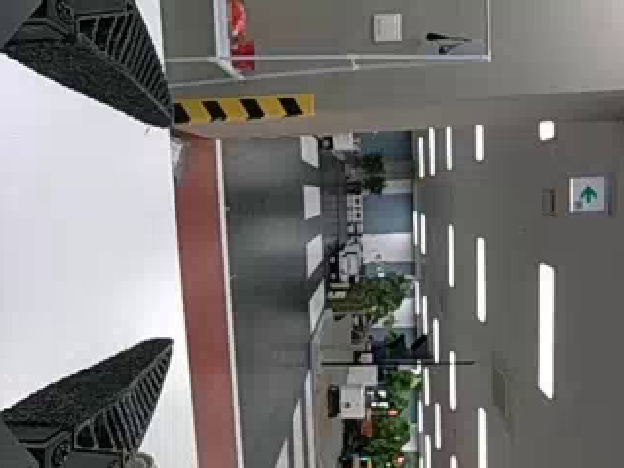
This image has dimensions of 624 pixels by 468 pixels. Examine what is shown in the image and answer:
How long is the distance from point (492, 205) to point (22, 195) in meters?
5.943

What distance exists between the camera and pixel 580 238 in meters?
3.184

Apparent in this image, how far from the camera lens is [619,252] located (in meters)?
2.657

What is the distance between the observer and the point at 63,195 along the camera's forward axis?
1.207ft

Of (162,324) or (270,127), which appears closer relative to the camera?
(162,324)

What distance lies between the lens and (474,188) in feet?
21.251

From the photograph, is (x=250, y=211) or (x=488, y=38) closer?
(x=488, y=38)

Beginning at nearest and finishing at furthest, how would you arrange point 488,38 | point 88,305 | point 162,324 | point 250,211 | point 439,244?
point 88,305, point 162,324, point 488,38, point 250,211, point 439,244

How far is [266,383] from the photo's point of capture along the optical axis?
410.2 cm

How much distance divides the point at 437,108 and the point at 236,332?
2.247 m

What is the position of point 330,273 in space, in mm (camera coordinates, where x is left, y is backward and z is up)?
(-436, -9591, -905)

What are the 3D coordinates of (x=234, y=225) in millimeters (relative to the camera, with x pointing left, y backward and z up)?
(605, -3409, 70)

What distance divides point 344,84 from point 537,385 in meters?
3.805

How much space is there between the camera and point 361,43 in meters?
1.953

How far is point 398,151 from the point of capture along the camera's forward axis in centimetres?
1060.1

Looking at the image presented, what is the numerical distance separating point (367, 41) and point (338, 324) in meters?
7.973

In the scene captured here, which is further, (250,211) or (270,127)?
(250,211)

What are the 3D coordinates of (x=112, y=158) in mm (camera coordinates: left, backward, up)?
(199, -433, 75)

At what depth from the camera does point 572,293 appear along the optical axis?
10.944ft

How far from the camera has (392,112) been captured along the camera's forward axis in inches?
84.68

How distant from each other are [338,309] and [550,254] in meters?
5.578

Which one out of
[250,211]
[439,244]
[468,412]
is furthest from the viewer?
[439,244]

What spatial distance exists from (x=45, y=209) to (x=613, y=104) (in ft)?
8.384
